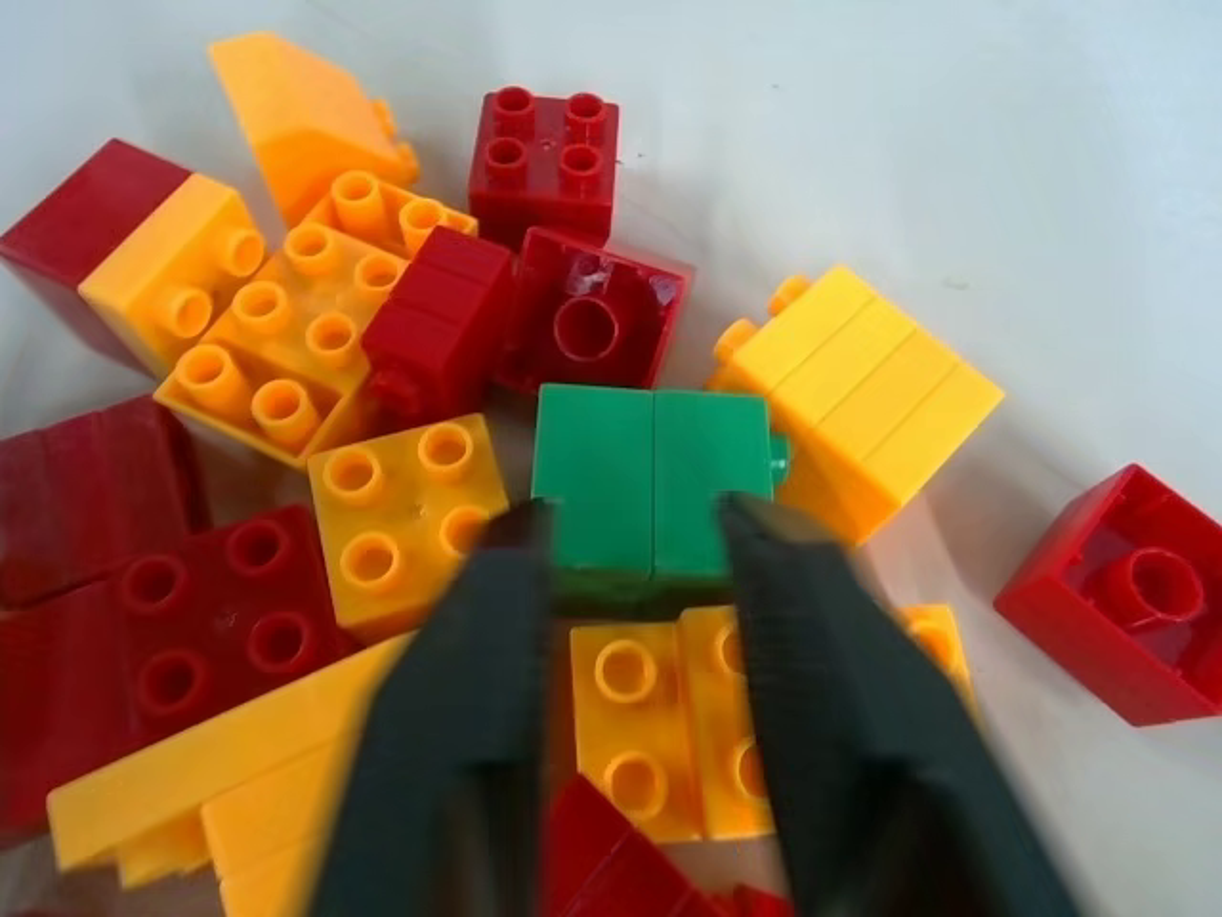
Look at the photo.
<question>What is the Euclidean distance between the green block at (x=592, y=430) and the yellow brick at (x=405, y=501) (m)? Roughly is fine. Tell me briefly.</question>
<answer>distance from the green block at (x=592, y=430) to the yellow brick at (x=405, y=501) is roughly 0.03 m</answer>
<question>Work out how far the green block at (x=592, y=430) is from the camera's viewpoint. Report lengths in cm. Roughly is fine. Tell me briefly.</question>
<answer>The distance from the camera to the green block at (x=592, y=430) is 12 cm.</answer>
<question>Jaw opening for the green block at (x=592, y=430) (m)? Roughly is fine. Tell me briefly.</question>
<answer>Side to side, the width of the green block at (x=592, y=430) is about 0.02 m.</answer>
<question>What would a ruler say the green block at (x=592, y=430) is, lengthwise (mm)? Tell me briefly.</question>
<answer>The estimate for the length of the green block at (x=592, y=430) is 32 mm.</answer>
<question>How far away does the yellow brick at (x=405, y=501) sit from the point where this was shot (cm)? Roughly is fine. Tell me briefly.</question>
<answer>In this image, the depth of the yellow brick at (x=405, y=501) is roughly 12 cm.</answer>
